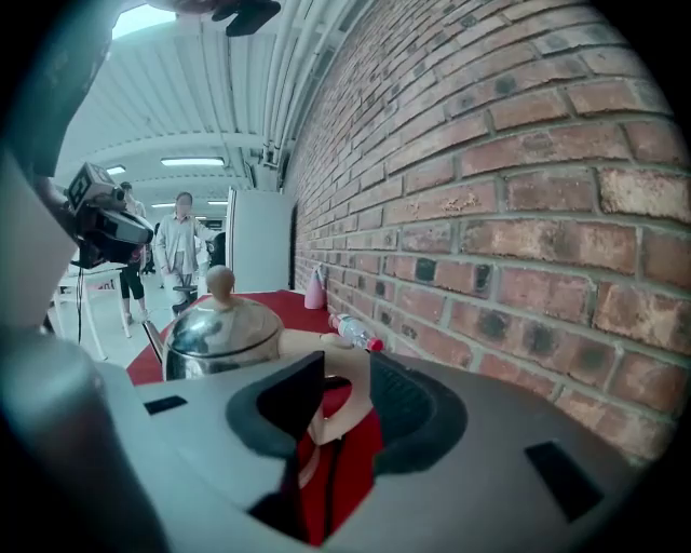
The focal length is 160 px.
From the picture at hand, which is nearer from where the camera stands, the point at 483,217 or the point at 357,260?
the point at 483,217

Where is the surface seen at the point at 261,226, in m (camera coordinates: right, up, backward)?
(-0.695, 0.413, -1.283)

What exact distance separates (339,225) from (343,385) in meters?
0.501

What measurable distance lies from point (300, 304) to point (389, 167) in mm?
640

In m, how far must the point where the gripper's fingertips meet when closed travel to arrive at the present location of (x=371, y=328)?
0.331

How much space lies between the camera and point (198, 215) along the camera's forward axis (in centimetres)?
415.6

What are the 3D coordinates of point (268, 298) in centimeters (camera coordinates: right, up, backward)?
(-37.9, -12.0, -78.1)

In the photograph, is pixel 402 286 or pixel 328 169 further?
pixel 328 169

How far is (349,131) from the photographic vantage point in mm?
503

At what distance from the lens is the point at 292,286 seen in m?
1.566

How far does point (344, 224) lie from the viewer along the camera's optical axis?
1.795ft

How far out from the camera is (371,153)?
0.391m

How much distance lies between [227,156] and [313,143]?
2657 millimetres

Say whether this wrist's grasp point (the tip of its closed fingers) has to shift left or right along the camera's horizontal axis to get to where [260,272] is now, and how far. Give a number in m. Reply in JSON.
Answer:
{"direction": "left", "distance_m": 0.711}

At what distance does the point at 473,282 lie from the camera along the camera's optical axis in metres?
0.195

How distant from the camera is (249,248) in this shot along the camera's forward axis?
126.4cm

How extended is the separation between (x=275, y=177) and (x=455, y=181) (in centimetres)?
354.4

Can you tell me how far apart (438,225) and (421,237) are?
0.127ft

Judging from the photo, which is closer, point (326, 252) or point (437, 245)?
point (437, 245)

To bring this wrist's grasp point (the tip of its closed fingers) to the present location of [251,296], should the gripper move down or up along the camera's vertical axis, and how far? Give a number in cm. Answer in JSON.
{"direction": "down", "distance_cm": 6.1}

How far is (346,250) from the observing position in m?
0.548

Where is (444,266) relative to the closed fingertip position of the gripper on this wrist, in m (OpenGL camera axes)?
(0.168, 0.067, -0.131)

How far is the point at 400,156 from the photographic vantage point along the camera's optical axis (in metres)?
0.303

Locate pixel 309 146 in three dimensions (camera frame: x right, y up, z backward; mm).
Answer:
(-271, 1023, -1096)

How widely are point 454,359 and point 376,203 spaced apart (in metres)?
0.370

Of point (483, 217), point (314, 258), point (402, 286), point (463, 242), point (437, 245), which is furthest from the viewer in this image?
point (314, 258)

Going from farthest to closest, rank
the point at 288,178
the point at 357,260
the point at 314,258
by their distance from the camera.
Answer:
1. the point at 288,178
2. the point at 314,258
3. the point at 357,260
